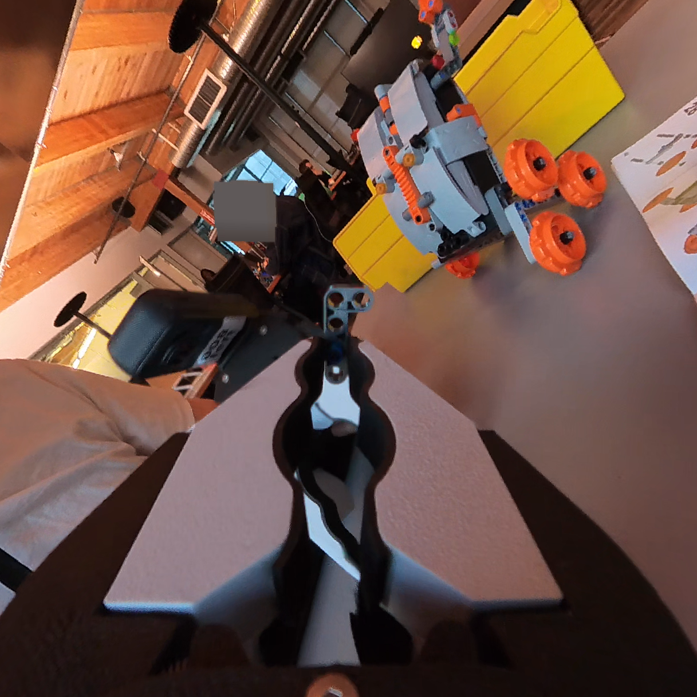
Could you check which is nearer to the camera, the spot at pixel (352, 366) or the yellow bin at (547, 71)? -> I'd say the spot at pixel (352, 366).
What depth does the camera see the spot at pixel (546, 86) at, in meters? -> It's roughly 0.405 meters from the lens.
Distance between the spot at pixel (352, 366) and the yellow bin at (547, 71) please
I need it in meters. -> Straight line: 0.391 meters.
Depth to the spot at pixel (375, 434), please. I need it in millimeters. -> Maybe 100 millimeters.
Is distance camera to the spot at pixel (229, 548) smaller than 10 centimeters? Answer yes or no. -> yes
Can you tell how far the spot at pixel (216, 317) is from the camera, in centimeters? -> Close to 24.3 centimeters.
